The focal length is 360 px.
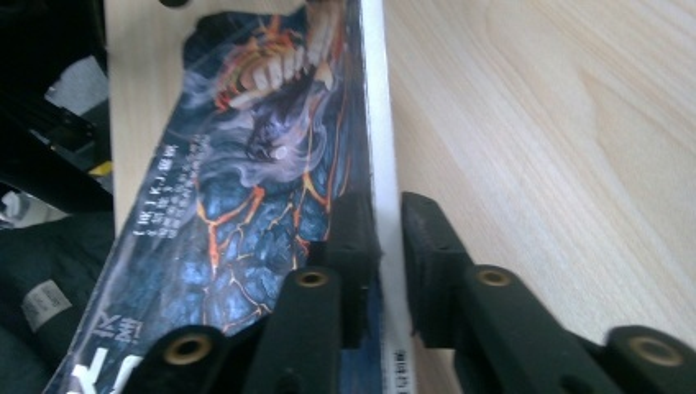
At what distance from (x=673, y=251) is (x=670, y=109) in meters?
0.06

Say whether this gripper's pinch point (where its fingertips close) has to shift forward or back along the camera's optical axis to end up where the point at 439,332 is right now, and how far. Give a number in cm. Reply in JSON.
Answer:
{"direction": "back", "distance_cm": 3.8}

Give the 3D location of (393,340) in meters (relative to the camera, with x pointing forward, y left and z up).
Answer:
(0.083, -0.011, -0.033)

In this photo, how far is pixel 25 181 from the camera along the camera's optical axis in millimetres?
406

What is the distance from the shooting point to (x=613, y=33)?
0.16 metres

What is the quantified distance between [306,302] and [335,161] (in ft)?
0.40

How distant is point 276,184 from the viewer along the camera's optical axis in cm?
18.7

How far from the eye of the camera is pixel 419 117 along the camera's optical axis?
17.9 cm

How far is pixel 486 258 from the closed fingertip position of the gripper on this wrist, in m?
0.06

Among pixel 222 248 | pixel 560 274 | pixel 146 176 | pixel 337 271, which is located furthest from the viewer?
pixel 146 176

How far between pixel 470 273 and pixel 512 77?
137 millimetres

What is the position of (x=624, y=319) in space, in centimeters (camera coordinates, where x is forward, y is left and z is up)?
(12.2, -9.5, -4.2)

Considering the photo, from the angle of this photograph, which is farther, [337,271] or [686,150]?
[686,150]

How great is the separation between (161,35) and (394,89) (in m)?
0.21

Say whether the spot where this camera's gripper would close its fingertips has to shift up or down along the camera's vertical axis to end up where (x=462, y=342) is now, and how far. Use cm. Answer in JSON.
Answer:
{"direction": "down", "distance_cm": 2.1}

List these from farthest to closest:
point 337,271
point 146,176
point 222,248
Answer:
point 146,176, point 222,248, point 337,271

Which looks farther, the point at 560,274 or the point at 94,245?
the point at 94,245

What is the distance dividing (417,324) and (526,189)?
0.325ft

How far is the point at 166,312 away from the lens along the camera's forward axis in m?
0.17

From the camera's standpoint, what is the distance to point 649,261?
12.6 cm

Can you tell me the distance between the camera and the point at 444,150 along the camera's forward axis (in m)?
0.17

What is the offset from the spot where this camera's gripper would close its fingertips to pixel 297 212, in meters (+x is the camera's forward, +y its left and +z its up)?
(0.062, 0.033, -0.001)

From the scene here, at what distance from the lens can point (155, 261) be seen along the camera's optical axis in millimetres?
178

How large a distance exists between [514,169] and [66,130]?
141.2 cm

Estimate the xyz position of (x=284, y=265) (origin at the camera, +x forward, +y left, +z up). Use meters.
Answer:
(0.165, 0.029, -0.031)

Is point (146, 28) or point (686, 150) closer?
point (686, 150)

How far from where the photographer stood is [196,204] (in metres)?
0.19
